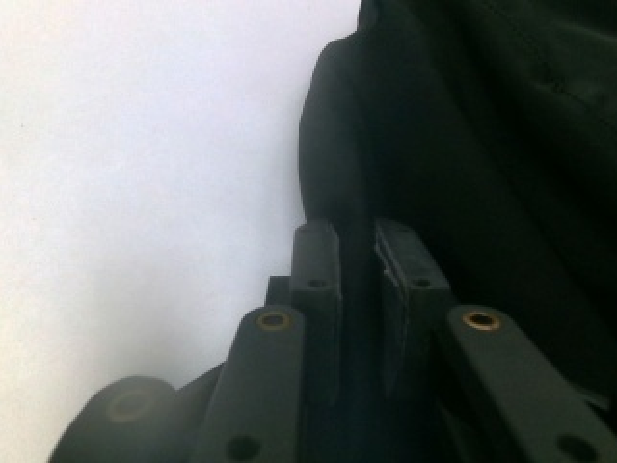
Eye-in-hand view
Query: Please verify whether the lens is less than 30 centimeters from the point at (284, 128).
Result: Yes
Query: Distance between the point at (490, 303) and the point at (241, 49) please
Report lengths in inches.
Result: 5.0 inches
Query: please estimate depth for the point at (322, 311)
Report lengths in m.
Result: 0.074 meters
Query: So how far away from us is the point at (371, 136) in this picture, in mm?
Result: 127 millimeters
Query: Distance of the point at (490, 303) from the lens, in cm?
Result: 9.1 centimeters
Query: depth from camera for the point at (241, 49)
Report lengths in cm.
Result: 16.0 centimeters
